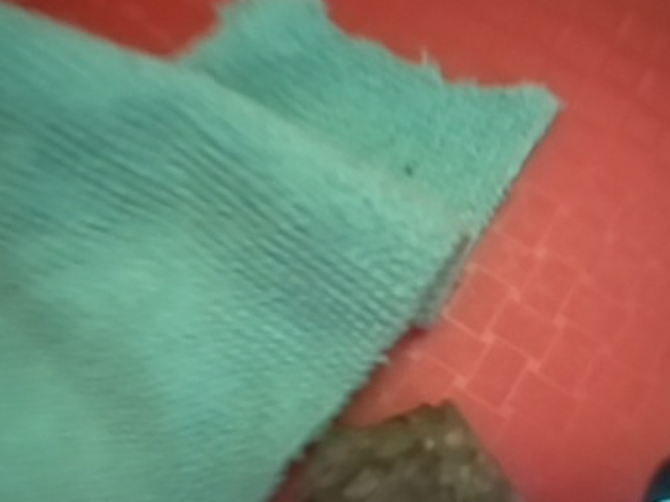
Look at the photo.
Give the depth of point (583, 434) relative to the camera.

13cm

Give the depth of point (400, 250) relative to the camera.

13cm

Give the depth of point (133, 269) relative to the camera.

14cm

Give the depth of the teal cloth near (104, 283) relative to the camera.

14cm

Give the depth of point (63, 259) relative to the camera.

14cm

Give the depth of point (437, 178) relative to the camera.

14cm

